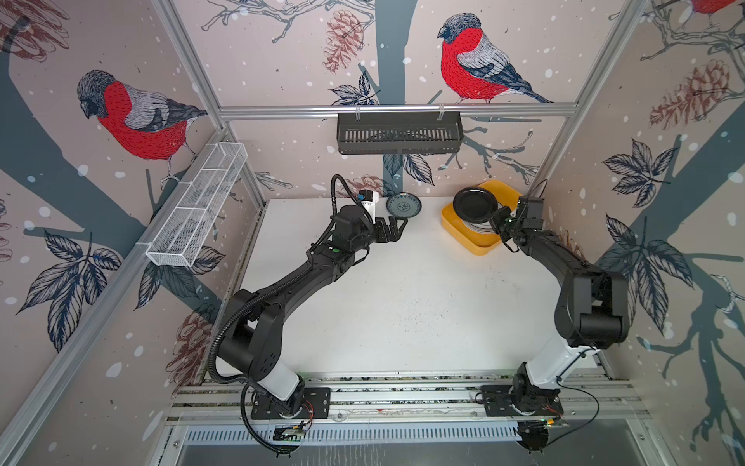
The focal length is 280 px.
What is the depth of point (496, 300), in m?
0.959
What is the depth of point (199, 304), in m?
0.871
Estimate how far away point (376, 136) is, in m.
1.073
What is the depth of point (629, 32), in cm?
75.9
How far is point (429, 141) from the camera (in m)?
1.065
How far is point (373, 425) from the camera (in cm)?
71.3
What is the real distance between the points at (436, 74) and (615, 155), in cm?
56.6
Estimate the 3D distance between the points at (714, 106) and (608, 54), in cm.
35.8
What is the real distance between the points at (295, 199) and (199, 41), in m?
0.617
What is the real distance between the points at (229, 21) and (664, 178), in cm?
116.7
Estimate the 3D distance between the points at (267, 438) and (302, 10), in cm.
111.8
